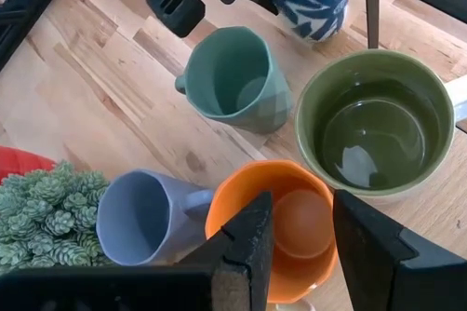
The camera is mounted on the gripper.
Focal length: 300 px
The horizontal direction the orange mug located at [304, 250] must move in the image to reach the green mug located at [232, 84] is left.
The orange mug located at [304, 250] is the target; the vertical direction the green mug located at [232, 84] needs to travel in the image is down.
